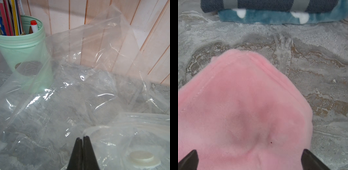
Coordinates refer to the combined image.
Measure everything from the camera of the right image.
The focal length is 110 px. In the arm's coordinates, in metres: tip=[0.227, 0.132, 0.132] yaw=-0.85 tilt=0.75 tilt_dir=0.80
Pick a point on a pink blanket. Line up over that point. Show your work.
Pink blanket: at (227, 116)
Spot straight below the gripper: (255, 145)
Gap right in the picture ≈ -0.041 m
Gap up in the picture ≈ 0.038 m
Picture right, in the arm's axes = (cos(yaw), sin(yaw)) = (cos(-0.85), sin(-0.85)) = (0.660, -0.751)
Picture up, in the arm's axes = (-sin(yaw), cos(yaw)) = (0.751, 0.660)
Move = gap right × picture right + gap up × picture up = -0.041 × (0.660, -0.751) + 0.038 × (0.751, 0.660) = (0.001, 0.056) m
Target = tip + move = (0.227, 0.132) + (0.001, 0.056) = (0.228, 0.188) m
Length of the move = √(0.001² + 0.056²) = 0.056 m
Lined up before moving (within 0.02 m)? 0.056 ≥ 0.02, so no
